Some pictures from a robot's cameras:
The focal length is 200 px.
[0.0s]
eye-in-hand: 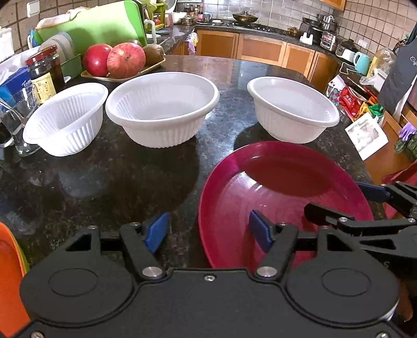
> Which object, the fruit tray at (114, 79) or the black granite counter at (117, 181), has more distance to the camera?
As for the fruit tray at (114, 79) and the black granite counter at (117, 181), the farther away is the fruit tray.
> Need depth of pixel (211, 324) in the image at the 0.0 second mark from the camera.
Measured from the camera, pixel (211, 324) in the image at the 0.0 second mark is 3.9 cm away.
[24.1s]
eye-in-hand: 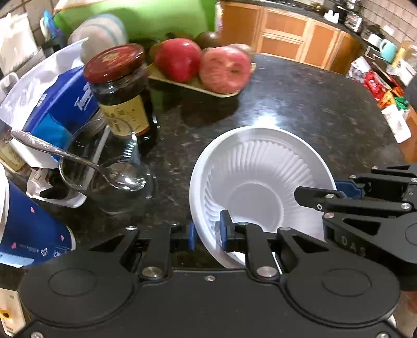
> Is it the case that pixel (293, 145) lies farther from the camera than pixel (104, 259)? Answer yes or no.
Yes
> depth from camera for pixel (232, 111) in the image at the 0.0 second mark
Pixel (232, 111) in the image at the 0.0 second mark is at a depth of 28.5 cm.
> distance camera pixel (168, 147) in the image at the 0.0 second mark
The picture puts pixel (168, 147) in the image at the 0.0 second mark at a depth of 20.6 cm.
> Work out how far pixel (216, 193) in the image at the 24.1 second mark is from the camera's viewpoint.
Looking through the camera, pixel (216, 193) in the image at the 24.1 second mark is about 16.7 cm away.
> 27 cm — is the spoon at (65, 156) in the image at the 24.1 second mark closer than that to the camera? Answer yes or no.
Yes
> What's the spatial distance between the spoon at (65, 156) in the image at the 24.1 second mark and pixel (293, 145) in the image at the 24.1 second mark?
The spoon at (65, 156) in the image at the 24.1 second mark and pixel (293, 145) in the image at the 24.1 second mark sit about 21.2 cm from each other.
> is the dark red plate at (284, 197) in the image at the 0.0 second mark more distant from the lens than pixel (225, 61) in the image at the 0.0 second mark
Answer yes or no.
No
